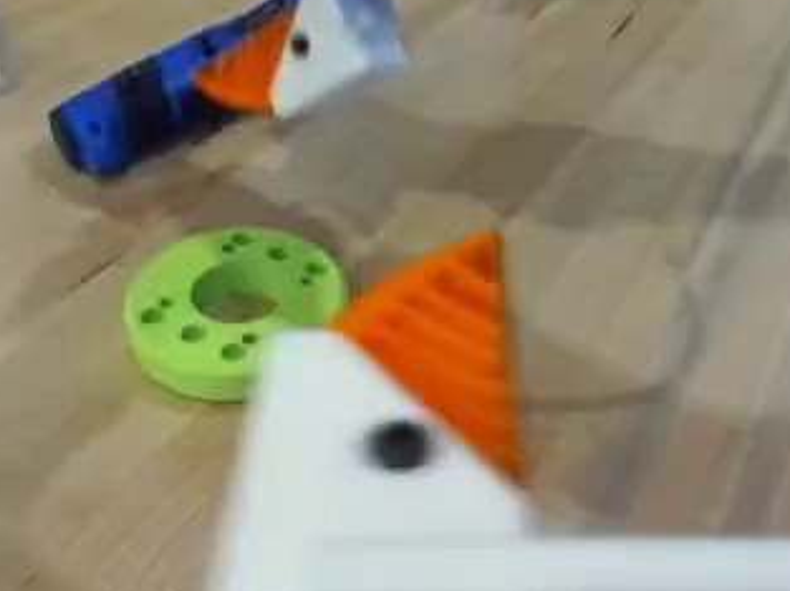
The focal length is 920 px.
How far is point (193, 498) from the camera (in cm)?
32.0
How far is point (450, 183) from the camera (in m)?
0.486
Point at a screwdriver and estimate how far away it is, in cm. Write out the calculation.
Location: (165, 99)
Edges: (167, 46), (209, 132)
Size in the image = √((209 - 167)² + (132 - 46)²) = 96 px
Physical size ≈ 4.9 cm
Depth = focal length · physical size / size in the image = 920 · 4.9 / 96 = 47.0 cm
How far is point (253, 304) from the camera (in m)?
0.393
